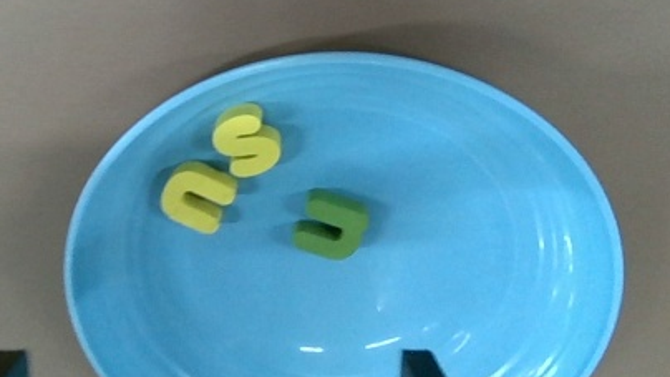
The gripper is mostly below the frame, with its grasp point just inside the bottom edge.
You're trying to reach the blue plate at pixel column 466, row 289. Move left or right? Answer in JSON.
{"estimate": "right"}
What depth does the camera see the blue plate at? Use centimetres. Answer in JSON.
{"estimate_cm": 24.4}
